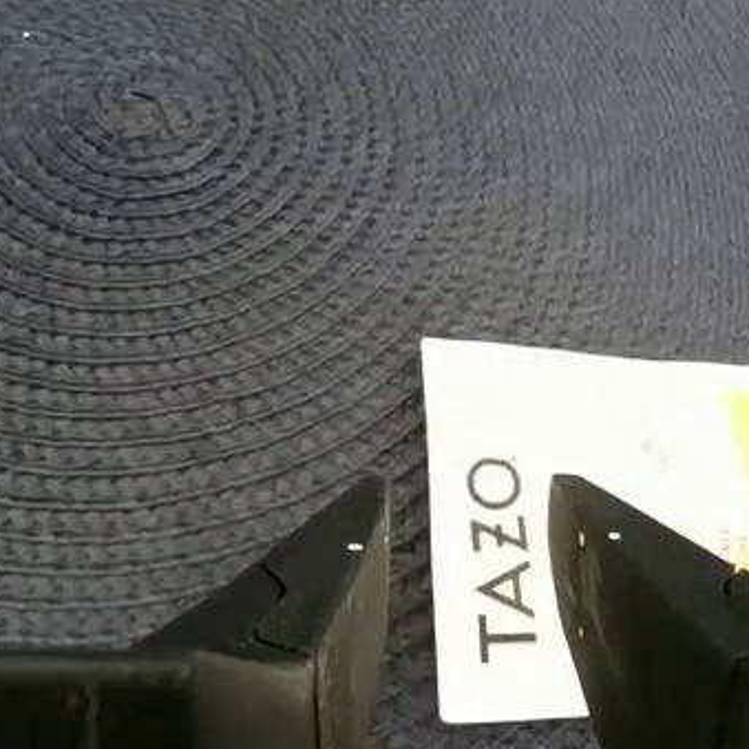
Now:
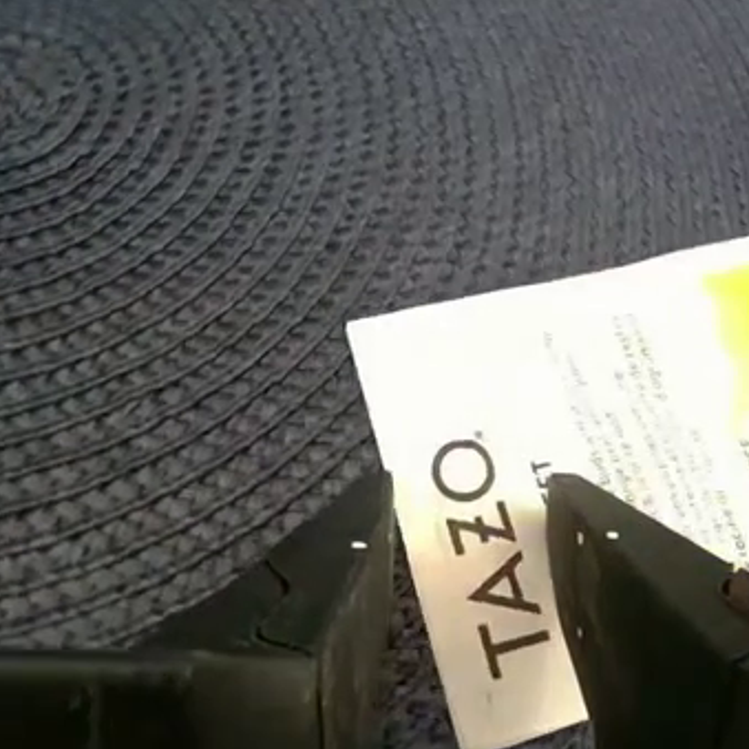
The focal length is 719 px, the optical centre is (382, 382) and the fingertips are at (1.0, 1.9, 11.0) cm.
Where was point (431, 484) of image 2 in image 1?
[464, 490]
